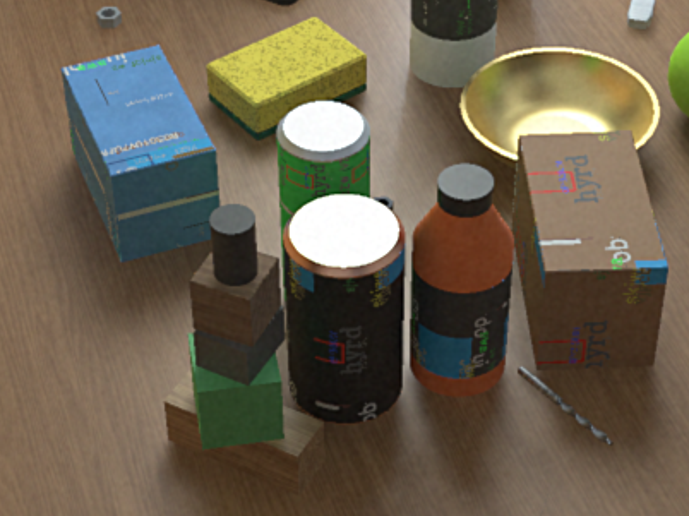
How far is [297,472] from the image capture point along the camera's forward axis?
96.9cm

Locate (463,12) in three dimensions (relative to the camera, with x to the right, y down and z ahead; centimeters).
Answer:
(8.1, -16.6, 121.6)

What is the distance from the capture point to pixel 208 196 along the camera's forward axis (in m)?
1.115

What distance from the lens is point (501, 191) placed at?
1.173 metres

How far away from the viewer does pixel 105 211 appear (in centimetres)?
113.4

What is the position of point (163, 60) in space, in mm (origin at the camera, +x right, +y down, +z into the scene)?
(-118, -129, 1163)

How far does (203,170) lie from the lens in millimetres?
1101

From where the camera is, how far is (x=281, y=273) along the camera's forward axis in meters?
1.116

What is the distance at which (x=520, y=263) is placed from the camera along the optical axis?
3.630 feet

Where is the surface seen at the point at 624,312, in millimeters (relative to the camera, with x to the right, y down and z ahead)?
(159, 31, 1023)

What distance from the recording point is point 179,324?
3.551 ft

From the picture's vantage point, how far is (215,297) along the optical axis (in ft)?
2.986
